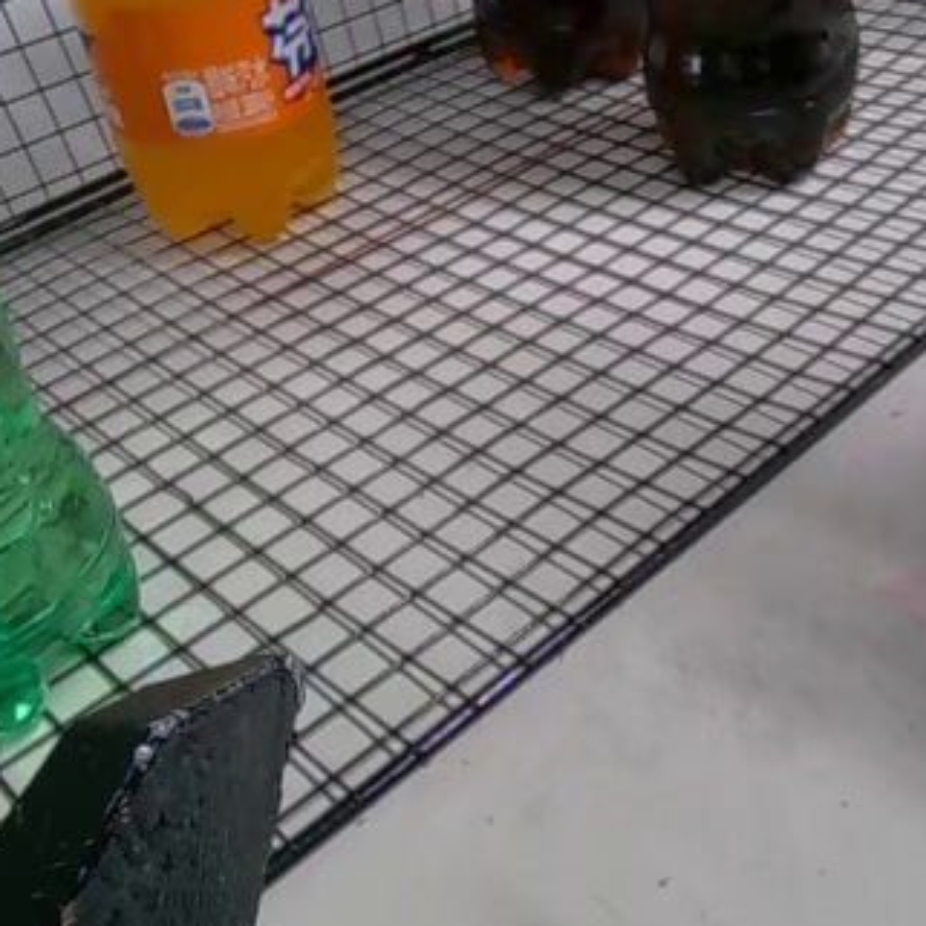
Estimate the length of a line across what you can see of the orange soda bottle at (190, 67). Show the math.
True size: about 5.8 cm
Edges: (102, 87), (316, 40)
Size in the image = sqrt((316 - 102)^2 + (87 - 40)^2) = 219 px
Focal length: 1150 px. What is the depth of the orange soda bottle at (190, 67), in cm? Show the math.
Distance = focal length * true size / size in the image = 1150 * 5.8 / 219 = 30.5 cm
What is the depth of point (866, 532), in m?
0.215
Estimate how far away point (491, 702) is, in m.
0.200
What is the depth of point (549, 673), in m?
0.203
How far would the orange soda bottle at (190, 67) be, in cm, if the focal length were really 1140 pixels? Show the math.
Distance = focal length * true size / size in the image = 1140 * 5.8 / 219 = 30.2 cm
